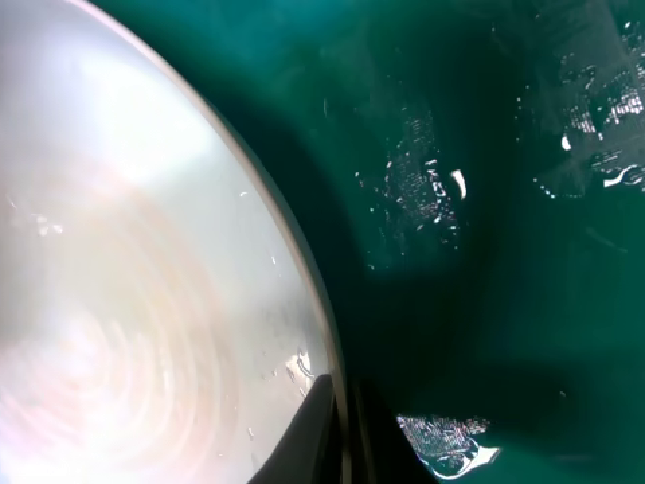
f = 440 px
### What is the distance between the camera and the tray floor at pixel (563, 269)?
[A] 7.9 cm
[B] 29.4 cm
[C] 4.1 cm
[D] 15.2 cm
[A]

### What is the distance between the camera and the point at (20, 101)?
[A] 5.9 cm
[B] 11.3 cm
[B]

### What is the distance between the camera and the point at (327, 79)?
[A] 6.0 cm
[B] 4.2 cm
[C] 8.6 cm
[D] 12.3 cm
[C]

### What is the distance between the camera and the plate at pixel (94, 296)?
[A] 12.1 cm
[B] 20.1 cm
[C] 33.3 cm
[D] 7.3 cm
[A]

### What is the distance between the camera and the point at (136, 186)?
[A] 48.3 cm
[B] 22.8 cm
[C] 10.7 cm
[C]

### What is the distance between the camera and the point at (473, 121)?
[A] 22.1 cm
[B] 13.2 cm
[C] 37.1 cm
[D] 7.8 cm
[D]

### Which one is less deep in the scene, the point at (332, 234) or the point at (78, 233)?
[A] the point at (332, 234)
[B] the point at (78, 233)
[A]

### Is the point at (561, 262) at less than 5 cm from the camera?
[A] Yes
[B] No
[B]

